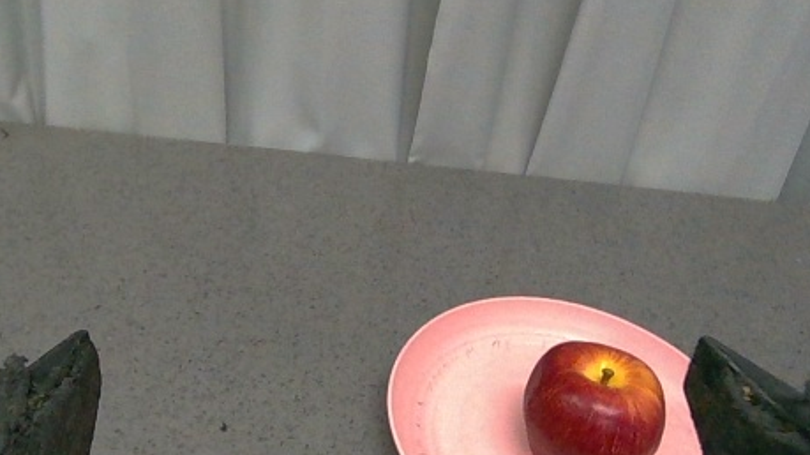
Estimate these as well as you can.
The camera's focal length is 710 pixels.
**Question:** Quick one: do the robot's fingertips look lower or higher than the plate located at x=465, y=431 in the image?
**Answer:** higher

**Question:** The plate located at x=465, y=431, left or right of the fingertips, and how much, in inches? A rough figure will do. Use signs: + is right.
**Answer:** 3

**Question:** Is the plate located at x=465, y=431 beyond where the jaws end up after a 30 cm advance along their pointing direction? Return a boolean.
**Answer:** false

